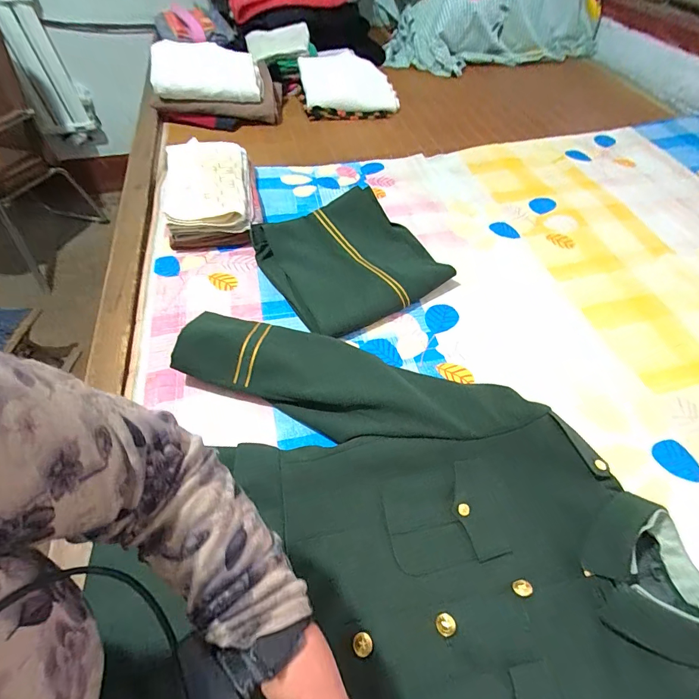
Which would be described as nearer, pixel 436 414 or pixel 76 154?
pixel 436 414

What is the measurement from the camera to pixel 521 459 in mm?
522

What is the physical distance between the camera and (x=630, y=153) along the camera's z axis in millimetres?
1112

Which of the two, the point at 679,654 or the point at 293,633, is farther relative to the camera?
the point at 679,654

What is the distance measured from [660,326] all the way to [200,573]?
0.844 m

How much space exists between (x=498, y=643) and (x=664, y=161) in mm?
1335

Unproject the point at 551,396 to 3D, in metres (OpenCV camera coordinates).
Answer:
(0.338, 0.078, 0.619)

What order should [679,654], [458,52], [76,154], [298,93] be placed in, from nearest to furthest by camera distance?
[679,654], [298,93], [458,52], [76,154]

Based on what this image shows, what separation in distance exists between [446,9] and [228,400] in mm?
1762

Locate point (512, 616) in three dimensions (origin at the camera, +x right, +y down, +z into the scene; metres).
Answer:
(0.193, 0.316, 0.435)

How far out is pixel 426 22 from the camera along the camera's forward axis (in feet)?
4.987

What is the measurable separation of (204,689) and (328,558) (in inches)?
9.49

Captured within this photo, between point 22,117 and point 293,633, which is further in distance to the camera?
point 22,117

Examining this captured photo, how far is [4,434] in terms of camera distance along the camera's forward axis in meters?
0.186

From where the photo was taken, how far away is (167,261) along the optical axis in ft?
2.679

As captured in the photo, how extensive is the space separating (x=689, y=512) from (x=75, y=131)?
273.8cm

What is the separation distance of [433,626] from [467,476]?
184 mm

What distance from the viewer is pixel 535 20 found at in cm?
156.2

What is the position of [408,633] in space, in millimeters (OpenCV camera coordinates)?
(69, 332, 433)

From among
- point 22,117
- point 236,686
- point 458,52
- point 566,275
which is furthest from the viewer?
point 22,117

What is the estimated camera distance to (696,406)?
59.5 cm

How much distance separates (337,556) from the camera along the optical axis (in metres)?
0.480

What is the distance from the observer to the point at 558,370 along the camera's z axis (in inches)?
25.43
